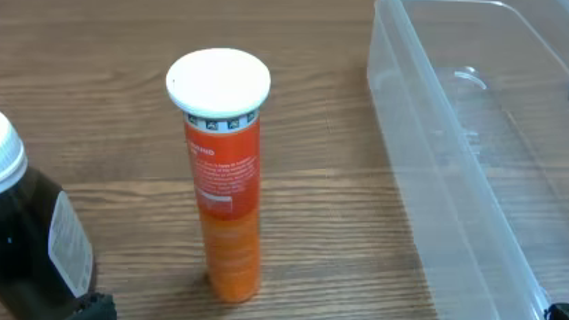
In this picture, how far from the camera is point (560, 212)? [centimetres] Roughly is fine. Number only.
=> 29
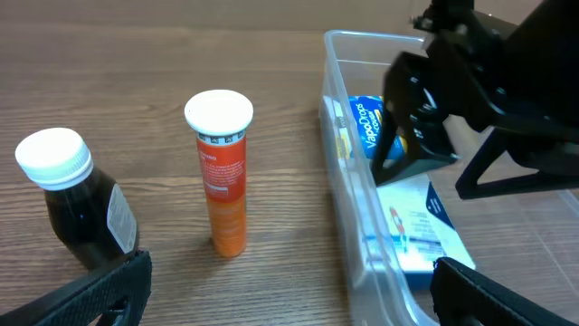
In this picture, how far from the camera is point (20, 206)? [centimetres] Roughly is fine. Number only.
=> 25
